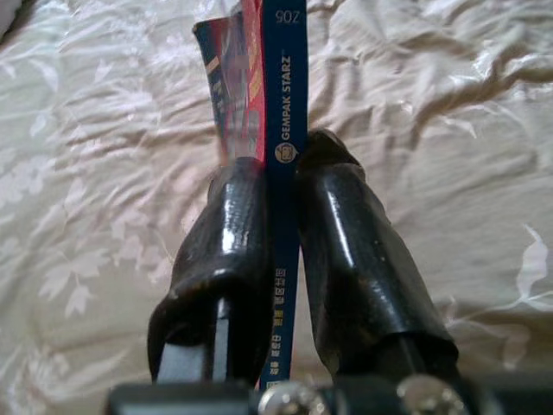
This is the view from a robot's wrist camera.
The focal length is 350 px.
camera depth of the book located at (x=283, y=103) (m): 0.075
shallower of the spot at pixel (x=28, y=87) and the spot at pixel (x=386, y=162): spot at pixel (x=386, y=162)
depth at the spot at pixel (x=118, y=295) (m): 0.339
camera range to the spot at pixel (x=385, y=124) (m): 0.407
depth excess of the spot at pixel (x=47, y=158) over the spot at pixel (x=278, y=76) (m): 0.370
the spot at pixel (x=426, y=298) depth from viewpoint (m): 0.072
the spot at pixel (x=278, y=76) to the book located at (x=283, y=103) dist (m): 0.006
